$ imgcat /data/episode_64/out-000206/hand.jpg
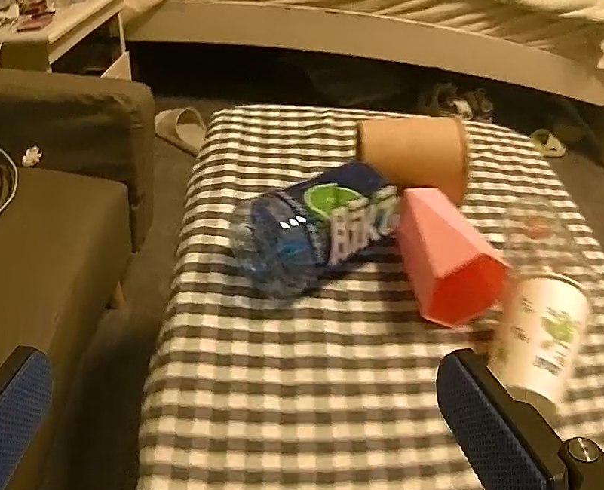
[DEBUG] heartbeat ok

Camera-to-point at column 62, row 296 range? 0.556m
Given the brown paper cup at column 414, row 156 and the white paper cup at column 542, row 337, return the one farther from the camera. The brown paper cup
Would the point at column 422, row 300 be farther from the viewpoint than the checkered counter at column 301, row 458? Yes
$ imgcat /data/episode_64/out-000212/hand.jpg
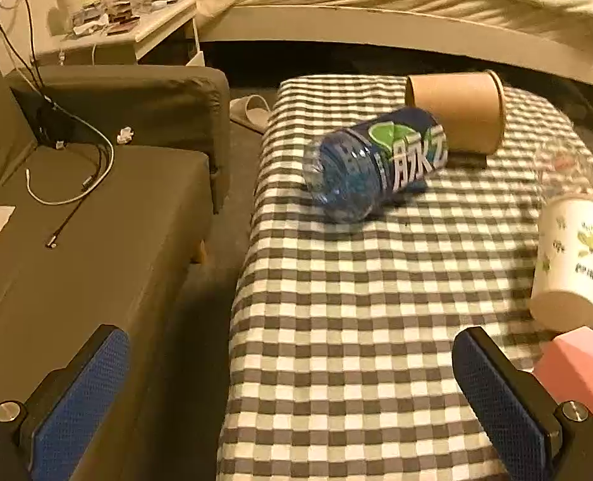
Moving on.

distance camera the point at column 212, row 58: 1.564m
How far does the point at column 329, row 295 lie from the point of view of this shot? 0.266m
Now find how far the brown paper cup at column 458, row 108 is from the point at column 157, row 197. 0.510m
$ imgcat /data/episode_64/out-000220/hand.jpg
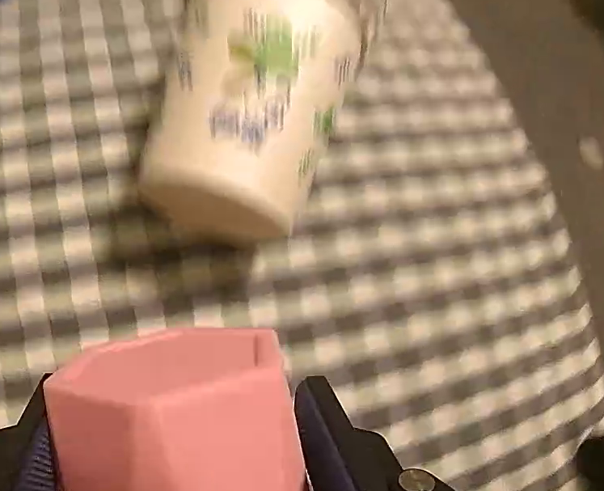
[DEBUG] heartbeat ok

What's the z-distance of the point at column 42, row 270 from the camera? 0.159m
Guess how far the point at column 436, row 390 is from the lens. 0.188m
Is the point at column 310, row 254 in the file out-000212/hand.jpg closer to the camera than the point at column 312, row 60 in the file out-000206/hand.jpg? Yes
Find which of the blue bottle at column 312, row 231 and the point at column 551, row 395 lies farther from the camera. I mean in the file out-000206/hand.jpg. The blue bottle at column 312, row 231
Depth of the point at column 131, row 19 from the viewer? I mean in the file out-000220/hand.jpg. 0.209m
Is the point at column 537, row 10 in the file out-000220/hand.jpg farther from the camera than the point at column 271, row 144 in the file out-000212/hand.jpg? Yes
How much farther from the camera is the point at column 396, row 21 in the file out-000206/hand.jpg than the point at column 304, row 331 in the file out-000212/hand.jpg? 1.009m
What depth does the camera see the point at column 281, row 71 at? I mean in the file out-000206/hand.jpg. 1.719m
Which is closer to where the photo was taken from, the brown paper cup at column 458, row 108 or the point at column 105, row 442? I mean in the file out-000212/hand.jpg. The brown paper cup at column 458, row 108
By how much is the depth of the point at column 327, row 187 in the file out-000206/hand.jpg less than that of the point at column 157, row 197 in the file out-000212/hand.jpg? 0.328m
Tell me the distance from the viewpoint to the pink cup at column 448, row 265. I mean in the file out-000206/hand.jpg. 0.289m
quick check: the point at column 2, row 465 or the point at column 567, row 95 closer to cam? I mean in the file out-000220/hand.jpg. The point at column 2, row 465
